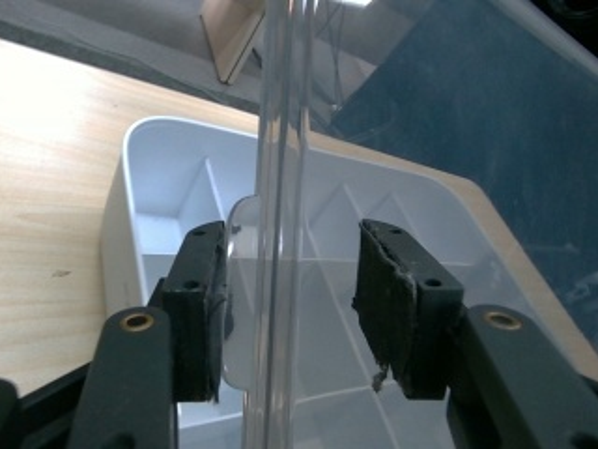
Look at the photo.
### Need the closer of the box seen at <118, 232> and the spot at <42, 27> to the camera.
The box seen at <118, 232>

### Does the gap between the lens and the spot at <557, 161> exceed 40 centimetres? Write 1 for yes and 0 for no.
0

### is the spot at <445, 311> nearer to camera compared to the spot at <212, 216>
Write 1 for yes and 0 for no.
1

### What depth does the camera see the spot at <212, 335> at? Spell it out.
Seven centimetres

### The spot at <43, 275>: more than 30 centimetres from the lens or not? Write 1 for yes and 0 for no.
0

